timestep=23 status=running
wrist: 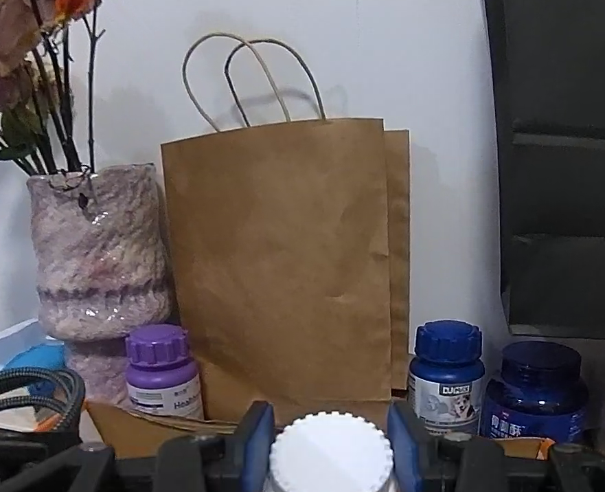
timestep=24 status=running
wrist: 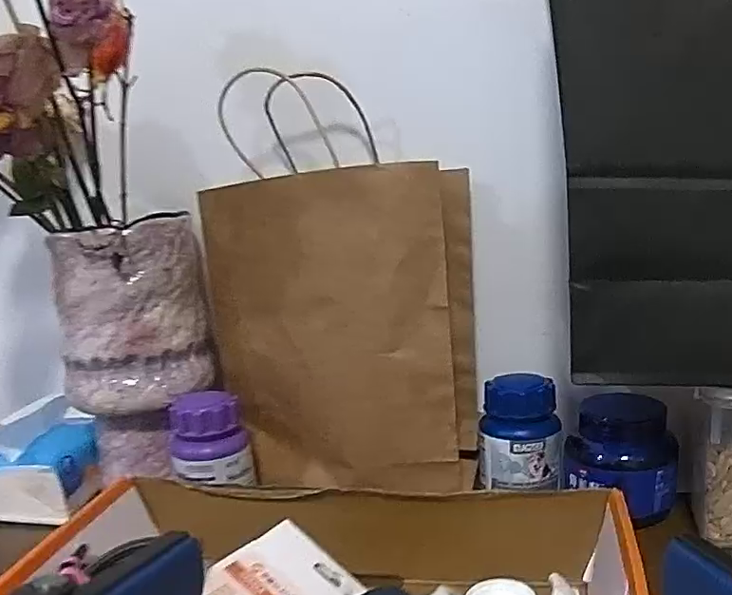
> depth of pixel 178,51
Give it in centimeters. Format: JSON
{"result_cm": 60.5}
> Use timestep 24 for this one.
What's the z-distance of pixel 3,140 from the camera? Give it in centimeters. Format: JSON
{"result_cm": 44.9}
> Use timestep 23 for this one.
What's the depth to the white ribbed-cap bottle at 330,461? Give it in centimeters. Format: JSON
{"result_cm": 11.3}
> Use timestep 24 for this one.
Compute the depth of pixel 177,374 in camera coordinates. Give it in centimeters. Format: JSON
{"result_cm": 55.5}
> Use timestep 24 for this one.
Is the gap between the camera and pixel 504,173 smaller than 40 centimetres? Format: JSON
{"result": false}
